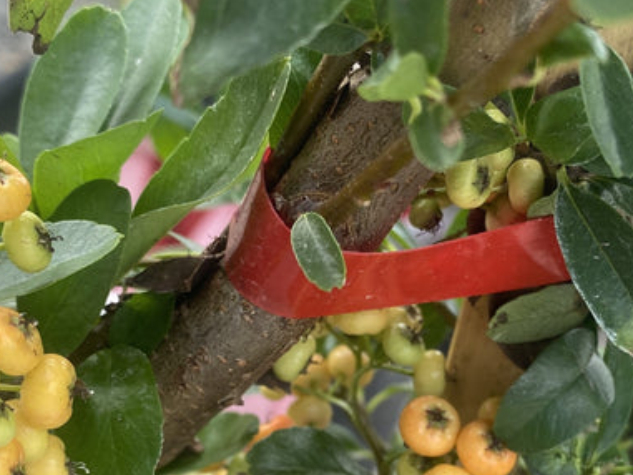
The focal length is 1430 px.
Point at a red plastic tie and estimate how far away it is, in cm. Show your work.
Position in the image: (386, 268)
Opposite edges: (223, 264), (565, 268)
Apparent size = √((565 - 223)² + (268 - 264)²) = 342 px
Actual size ≈ 6.5 cm
Distance = focal length × actual size / apparent size = 1430 × 6.5 / 342 = 27.2 cm
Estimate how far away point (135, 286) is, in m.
0.30
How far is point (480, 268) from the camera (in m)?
0.28
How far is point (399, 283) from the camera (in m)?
0.27
